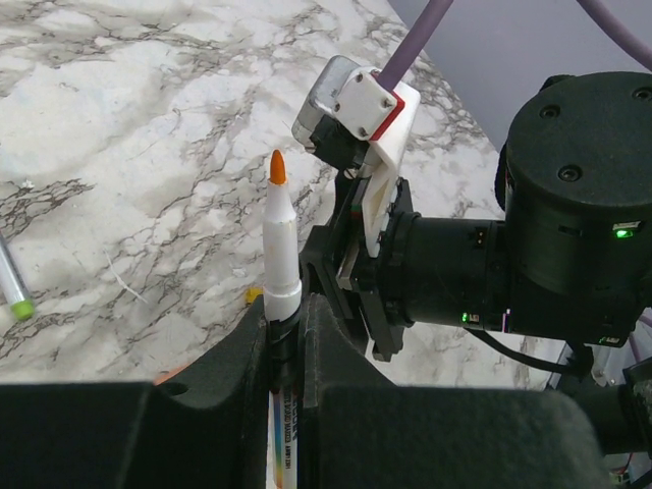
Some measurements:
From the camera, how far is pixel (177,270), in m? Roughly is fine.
0.30

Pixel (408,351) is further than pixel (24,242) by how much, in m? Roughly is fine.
0.14

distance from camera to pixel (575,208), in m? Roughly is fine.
0.13

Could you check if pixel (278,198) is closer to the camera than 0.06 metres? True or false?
False.

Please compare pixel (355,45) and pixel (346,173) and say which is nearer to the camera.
pixel (346,173)

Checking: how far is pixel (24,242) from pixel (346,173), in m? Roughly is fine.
0.20

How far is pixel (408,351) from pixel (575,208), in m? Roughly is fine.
0.28

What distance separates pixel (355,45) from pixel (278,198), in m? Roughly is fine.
0.53

